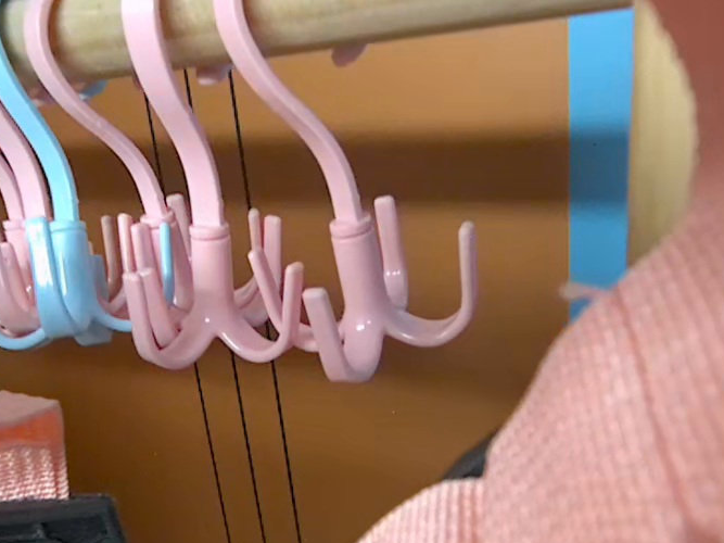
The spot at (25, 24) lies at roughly 211 mm from the camera.
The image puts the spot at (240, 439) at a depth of 544 mm.
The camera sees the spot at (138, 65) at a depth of 191 mm.
